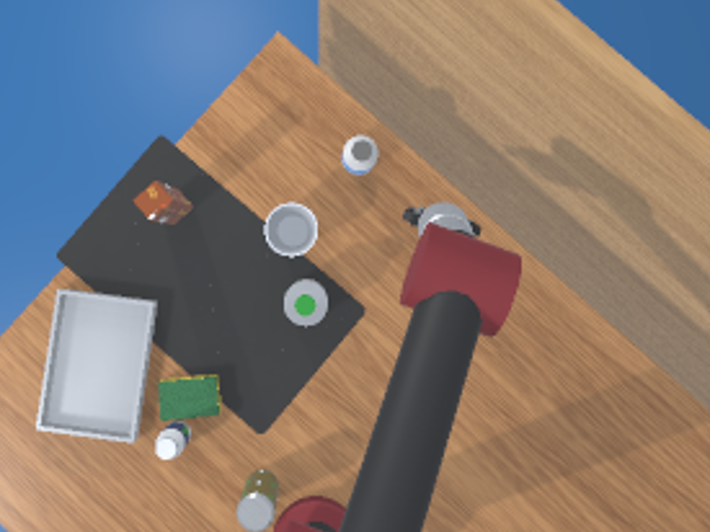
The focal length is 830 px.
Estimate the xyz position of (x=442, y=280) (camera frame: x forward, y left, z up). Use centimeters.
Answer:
(94.2, -9.7, -1.5)

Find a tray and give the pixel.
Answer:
[96,365]

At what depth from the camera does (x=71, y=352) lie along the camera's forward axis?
130.5 centimetres

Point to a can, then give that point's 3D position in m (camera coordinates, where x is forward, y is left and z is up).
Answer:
(259, 502), at (1.191, 0.135, -0.327)

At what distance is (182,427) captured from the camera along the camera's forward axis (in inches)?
50.61

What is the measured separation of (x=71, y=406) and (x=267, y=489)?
342 millimetres

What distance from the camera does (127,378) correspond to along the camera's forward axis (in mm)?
1310

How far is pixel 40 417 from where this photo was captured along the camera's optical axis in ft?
4.185

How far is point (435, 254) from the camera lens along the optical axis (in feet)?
3.095

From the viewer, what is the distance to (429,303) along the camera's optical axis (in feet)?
3.104

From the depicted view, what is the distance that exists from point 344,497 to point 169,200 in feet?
1.794

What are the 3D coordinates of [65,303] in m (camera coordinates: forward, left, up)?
(1.303, 0.458, -0.059)

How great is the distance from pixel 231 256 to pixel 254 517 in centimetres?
38.8

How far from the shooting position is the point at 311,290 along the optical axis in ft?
3.988

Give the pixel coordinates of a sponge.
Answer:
[189, 396]

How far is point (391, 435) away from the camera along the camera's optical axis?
2.887 feet
